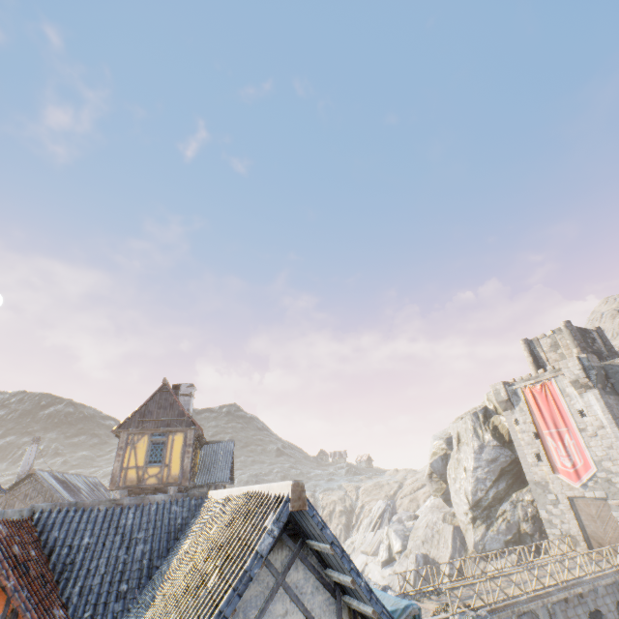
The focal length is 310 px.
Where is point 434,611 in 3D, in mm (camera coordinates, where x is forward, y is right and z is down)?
(16797, 6797, 16403)

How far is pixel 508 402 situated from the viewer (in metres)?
32.5

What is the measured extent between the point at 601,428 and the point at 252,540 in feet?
110

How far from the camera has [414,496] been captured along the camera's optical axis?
206 feet

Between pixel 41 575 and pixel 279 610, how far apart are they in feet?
20.6

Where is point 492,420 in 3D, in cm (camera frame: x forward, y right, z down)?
(3697, 2189, 1323)

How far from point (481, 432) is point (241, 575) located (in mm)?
40795

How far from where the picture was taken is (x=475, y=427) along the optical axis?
37.2 m

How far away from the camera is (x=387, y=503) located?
51.8 m

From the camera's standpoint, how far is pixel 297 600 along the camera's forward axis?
13.3 ft

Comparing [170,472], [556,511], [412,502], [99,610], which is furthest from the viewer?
[412,502]

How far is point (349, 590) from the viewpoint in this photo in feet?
13.4

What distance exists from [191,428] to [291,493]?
17757mm

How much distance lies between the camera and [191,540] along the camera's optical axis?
695 cm

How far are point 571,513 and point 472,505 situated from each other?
378 inches

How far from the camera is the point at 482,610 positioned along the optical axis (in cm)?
1589

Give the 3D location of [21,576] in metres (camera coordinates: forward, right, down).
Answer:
(5.86, -5.45, 5.06)

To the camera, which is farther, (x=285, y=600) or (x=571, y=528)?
(x=571, y=528)

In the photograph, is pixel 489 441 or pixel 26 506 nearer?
pixel 26 506

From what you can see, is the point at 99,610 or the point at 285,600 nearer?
the point at 285,600

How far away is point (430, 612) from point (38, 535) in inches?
766

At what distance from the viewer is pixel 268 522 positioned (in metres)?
3.81

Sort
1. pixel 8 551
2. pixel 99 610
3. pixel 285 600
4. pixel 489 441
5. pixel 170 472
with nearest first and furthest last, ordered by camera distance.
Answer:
pixel 285 600 → pixel 8 551 → pixel 99 610 → pixel 170 472 → pixel 489 441
